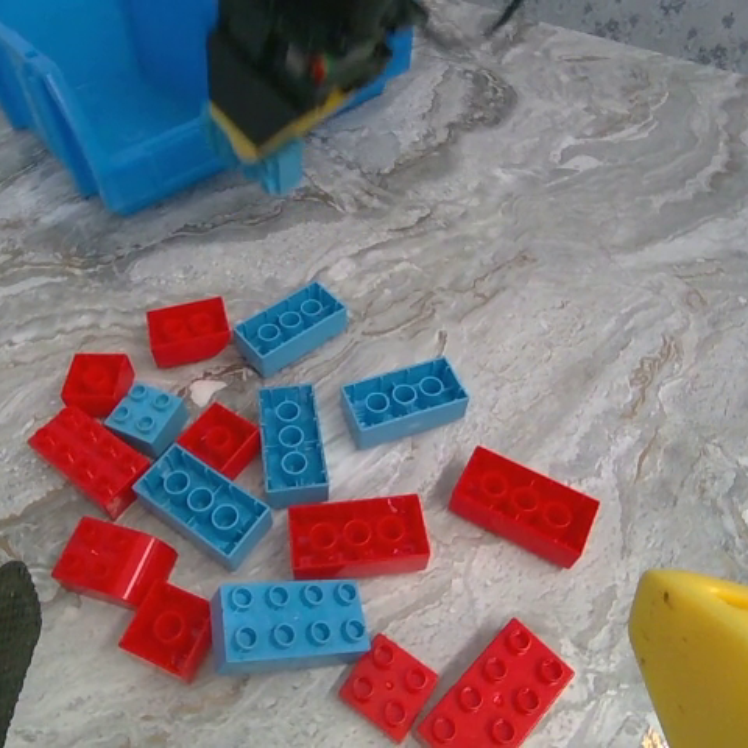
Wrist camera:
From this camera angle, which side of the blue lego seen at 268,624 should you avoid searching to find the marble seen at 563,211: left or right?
left
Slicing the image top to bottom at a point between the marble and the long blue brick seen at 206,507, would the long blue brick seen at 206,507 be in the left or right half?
left
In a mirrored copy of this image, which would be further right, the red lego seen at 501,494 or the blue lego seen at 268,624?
the blue lego
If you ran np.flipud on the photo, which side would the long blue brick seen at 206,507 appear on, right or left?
left
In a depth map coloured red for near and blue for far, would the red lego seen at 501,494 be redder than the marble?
yes
